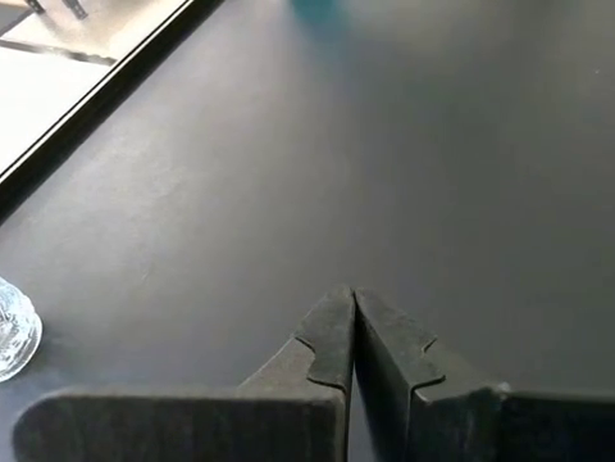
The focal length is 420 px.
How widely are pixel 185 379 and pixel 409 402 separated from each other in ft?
0.739

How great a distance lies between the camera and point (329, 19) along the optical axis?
45.1cm

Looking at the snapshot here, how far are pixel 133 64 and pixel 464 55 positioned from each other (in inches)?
14.78

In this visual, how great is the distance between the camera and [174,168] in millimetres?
381

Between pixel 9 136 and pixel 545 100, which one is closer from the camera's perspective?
pixel 545 100

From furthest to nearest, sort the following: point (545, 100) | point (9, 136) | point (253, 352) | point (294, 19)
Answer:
point (9, 136) → point (294, 19) → point (545, 100) → point (253, 352)

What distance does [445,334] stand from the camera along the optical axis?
229 millimetres

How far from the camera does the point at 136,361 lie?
0.901 feet

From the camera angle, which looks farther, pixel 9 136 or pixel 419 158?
pixel 9 136

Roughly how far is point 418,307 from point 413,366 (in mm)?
186

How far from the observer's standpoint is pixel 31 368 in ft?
0.970

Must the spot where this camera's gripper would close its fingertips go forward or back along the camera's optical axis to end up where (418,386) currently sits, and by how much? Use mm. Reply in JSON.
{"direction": "back", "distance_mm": 50}

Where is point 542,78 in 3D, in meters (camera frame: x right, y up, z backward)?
(0.183, 0.118, -0.318)

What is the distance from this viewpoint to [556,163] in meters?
0.271

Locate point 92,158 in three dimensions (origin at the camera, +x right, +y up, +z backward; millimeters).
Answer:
(-219, 74, -427)

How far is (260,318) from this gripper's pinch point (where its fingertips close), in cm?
16.8

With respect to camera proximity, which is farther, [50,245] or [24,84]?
[24,84]

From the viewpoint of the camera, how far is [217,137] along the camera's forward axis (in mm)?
389

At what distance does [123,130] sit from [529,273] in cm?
40.4

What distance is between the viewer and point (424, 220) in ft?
0.903

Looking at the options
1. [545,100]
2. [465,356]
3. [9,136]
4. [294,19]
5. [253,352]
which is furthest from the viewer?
[9,136]

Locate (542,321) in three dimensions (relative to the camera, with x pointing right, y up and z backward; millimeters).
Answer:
(126, -49, -219)

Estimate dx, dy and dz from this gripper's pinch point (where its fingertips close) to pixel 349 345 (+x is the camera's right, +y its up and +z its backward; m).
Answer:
(-0.006, 0.000, 0.037)

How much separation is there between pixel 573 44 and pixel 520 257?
208 millimetres

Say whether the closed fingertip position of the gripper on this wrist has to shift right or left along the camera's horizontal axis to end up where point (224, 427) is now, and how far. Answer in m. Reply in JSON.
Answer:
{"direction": "left", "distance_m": 0.020}

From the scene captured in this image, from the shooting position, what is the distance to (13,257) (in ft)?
1.222

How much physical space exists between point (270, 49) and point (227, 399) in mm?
466
